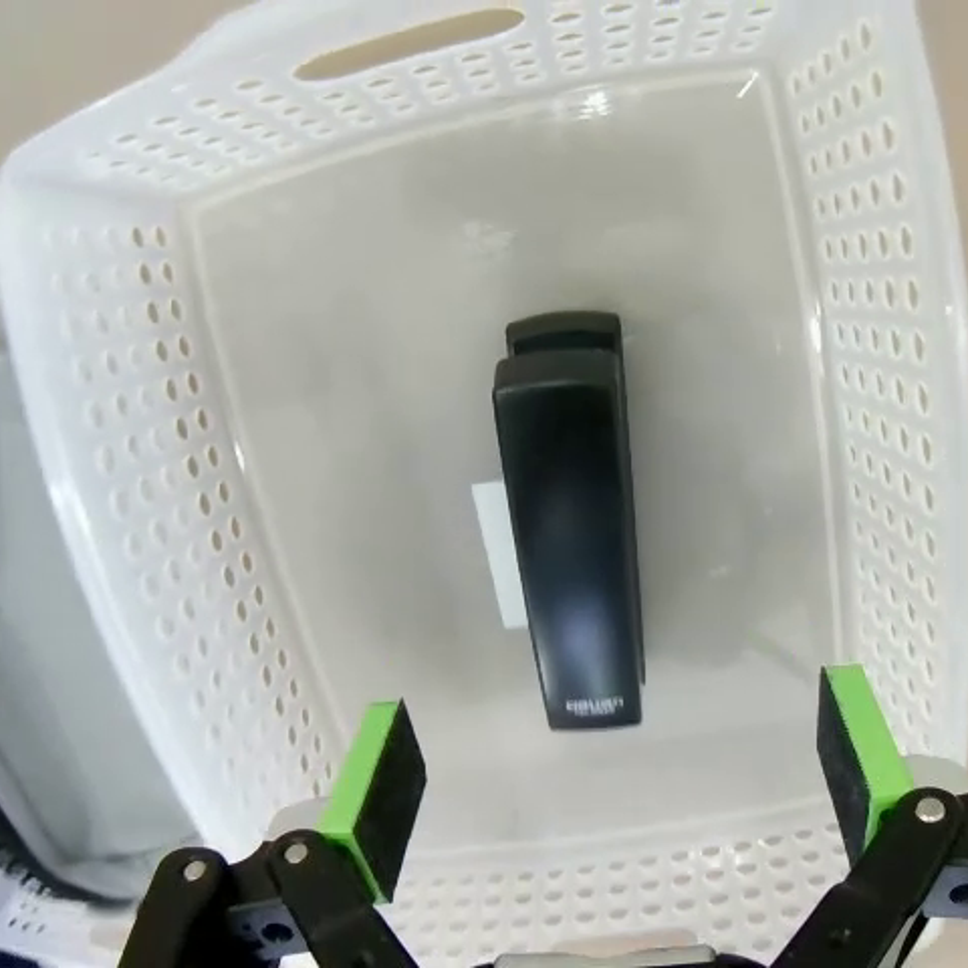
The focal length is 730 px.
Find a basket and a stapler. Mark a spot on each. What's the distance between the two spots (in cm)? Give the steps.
Basket: at (882, 404), depth ~ 17.7 cm
Stapler: at (569, 533), depth ~ 17.9 cm
Offset in the image plane ~ 8.8 cm
Depth offset = 17.9 - 17.7 = 0.2 cm
Straight-line distance = sqrt(offset in the image plane**2 + depth offset**2) = sqrt(8.8**2 + 0.2**2) = 8.8 cm
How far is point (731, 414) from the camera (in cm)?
21.4
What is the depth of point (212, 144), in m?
0.161
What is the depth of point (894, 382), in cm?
16.7
